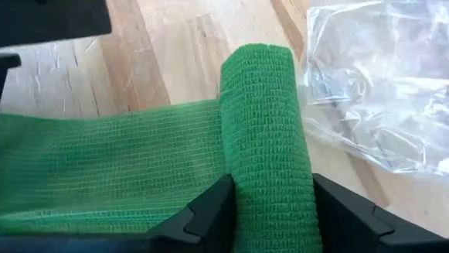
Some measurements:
Question: Looking at the image, is the green roll at (100, 175) situated on the gripper's left or right?
Answer: left

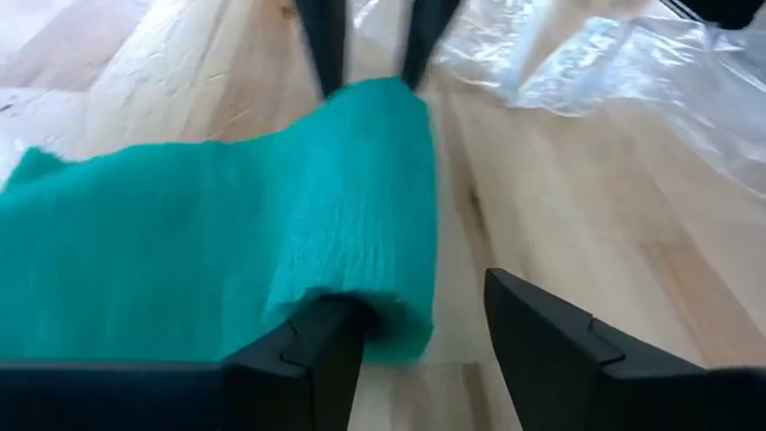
Question: Looking at the image, is the green cloth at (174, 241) situated on the gripper's left or right?
Answer: left

